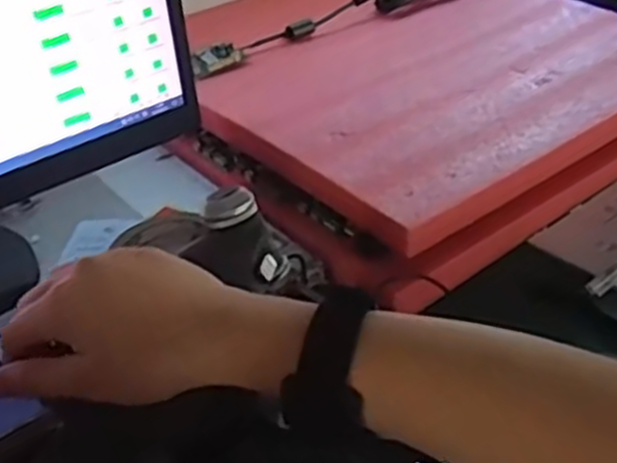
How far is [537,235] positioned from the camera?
64.4 centimetres

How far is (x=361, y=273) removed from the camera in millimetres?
599

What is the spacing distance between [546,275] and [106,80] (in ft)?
1.215

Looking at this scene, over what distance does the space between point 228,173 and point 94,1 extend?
0.209 metres

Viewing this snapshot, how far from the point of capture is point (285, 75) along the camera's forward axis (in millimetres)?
748

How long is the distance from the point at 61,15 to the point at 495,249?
365 millimetres

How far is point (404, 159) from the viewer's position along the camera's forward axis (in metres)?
0.604

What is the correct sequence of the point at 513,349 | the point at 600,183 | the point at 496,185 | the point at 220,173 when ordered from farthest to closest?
the point at 220,173 > the point at 600,183 > the point at 496,185 > the point at 513,349

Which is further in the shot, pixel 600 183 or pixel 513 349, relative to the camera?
pixel 600 183

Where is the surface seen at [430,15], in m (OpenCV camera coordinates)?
(0.136, -0.241, 0.863)

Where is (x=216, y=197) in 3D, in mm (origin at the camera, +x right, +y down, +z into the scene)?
(-52, -19, 446)

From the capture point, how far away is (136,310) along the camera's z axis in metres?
0.361

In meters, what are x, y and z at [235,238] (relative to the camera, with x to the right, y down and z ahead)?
(-0.041, 0.003, 0.440)

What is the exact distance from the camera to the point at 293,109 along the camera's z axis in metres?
0.688

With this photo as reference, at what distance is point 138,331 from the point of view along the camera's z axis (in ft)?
1.172

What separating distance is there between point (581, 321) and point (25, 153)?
1.435ft

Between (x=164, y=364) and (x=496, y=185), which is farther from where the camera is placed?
(x=496, y=185)

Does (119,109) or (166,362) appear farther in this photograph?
(119,109)

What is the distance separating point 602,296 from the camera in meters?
0.575

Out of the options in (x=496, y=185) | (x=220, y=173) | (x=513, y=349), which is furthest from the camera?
(x=220, y=173)

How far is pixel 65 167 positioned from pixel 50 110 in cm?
9.2

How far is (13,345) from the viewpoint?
0.372m

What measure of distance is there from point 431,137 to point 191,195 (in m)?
0.222
